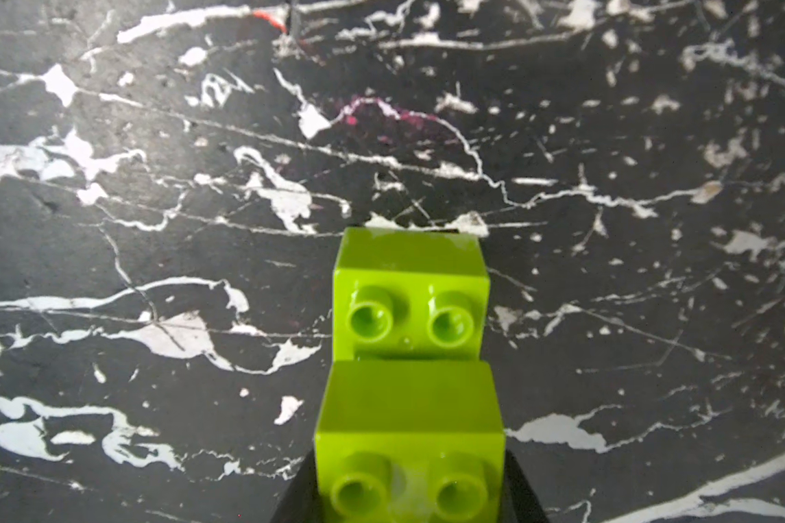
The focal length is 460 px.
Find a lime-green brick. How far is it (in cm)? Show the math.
Position in the image: (409, 279)
Endpoints: (333, 294), (487, 294)
Apparent size = 487 − 333 = 154 px
True size ≈ 2.8 cm
Depth = focal length × true size ÷ apparent size = 460 × 2.8 ÷ 154 = 8.4 cm
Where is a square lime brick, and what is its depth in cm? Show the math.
Position in the image: (409, 427)
Endpoints: (318, 480), (501, 480)
Apparent size = 501 − 318 = 183 px
True size ≈ 2.9 cm
Depth = focal length × true size ÷ apparent size = 460 × 2.9 ÷ 183 = 7.3 cm
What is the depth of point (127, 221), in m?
0.108
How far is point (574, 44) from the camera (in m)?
0.095
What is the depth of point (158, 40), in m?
0.093
